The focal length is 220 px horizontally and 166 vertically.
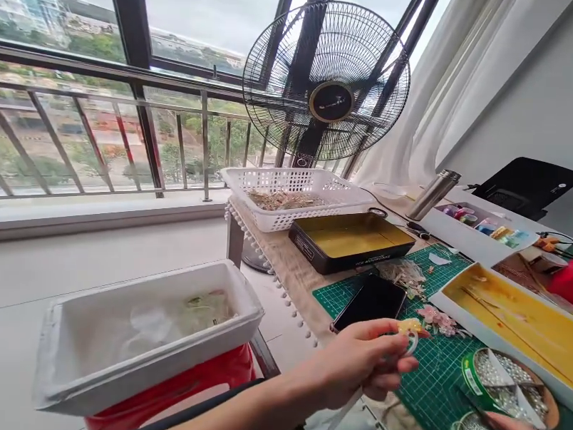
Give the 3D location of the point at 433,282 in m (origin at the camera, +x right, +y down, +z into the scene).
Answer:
(0.310, 0.191, 0.437)

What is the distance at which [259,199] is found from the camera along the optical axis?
621 mm

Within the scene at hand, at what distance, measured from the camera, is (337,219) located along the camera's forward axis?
0.617 meters

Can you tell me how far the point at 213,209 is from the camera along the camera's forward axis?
1.274 metres

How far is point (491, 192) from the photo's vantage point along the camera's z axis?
5.863ft

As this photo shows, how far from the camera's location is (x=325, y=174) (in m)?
0.716

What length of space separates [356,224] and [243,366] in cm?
57.3

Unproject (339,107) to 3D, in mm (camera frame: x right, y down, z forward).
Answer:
(242, -635, 999)

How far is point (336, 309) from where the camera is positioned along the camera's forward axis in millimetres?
348

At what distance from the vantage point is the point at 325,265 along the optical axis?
392 millimetres

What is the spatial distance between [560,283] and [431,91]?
183.5 cm

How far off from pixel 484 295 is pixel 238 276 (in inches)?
20.68

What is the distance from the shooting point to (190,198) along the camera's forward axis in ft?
5.280

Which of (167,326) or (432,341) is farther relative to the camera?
(167,326)

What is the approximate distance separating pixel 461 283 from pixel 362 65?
1.759 metres

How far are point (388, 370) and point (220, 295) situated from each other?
0.487 meters

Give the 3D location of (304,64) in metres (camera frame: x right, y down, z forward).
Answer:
(0.115, -1.176, 1.347)

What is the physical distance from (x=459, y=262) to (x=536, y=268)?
0.293 m

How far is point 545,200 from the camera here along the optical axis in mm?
1517
